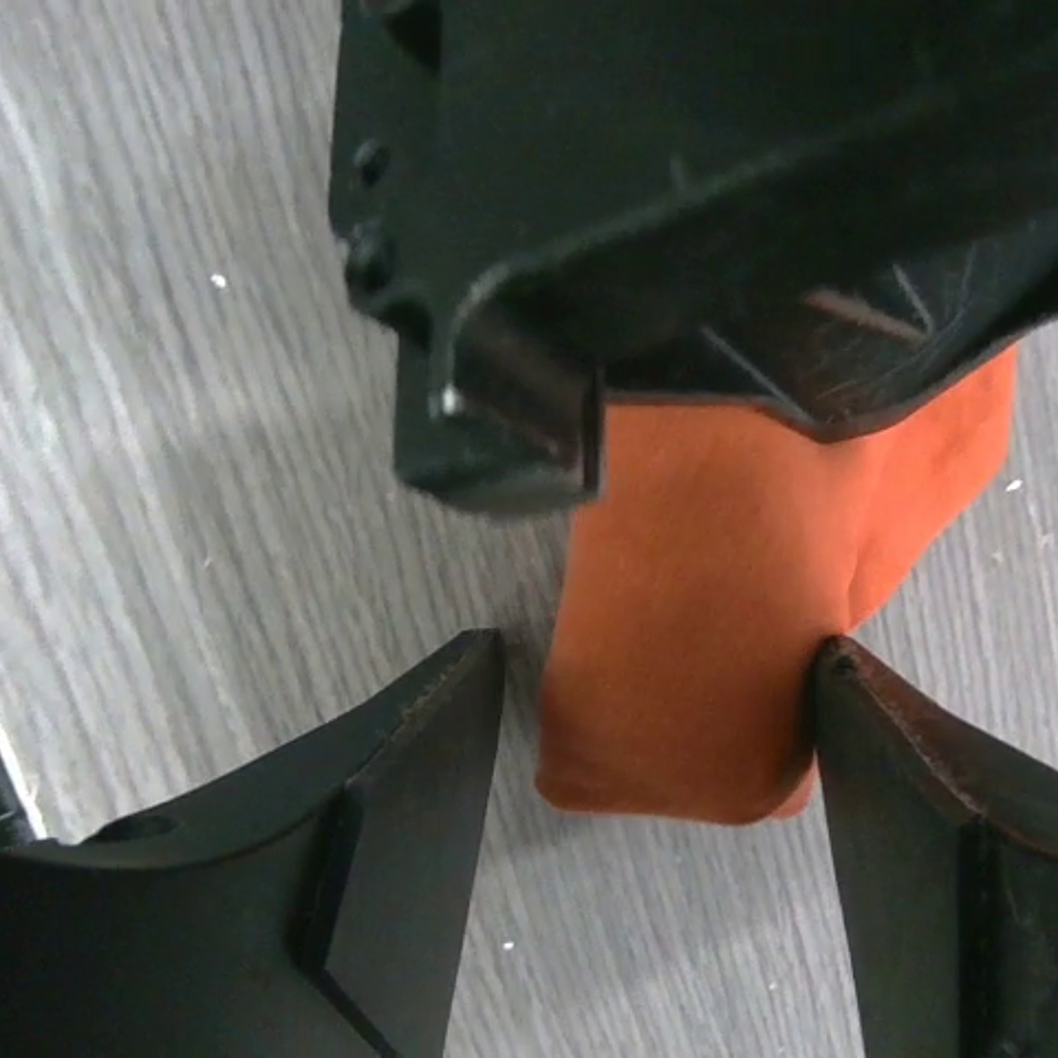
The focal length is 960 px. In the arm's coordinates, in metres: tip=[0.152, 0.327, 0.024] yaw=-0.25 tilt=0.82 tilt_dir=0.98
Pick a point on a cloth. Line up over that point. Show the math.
Cloth: pixel (754, 534)
Where the gripper would land: (650, 656)
Error right in the picture ≈ 0.010 m
Error up in the picture ≈ 0.020 m
Picture right, in the arm's axes = (cos(yaw), sin(yaw)) = (cos(-0.25), sin(-0.25)) = (0.969, -0.247)
Picture up, in the arm's axes = (-sin(yaw), cos(yaw)) = (0.247, 0.969)
Move = error right · picture right + error up · picture up = 0.010 · (0.969, -0.247) + 0.020 · (0.247, 0.969) = (0.015, 0.017) m
New position = tip + move = (0.152, 0.327) + (0.015, 0.017) = (0.167, 0.344) m
Length of the move = √(0.015² + 0.017²) = 0.023 m
Already lined up (within 0.02 m)? 0.023 ≥ 0.02, so no
